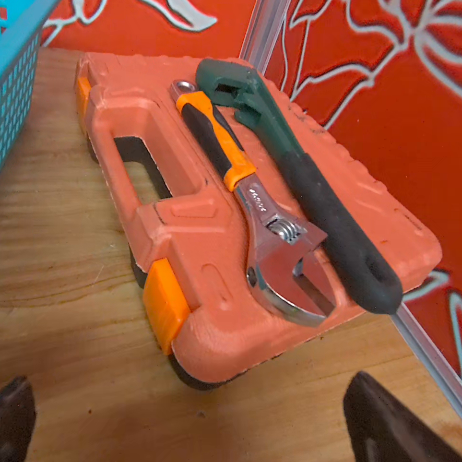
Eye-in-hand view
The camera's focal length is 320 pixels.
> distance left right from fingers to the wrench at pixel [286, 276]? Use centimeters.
4.2 cm right
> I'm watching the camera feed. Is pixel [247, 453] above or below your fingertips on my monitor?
below
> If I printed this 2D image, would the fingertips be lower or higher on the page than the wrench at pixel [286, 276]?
lower
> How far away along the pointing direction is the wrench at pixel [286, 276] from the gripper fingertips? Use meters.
0.057 m
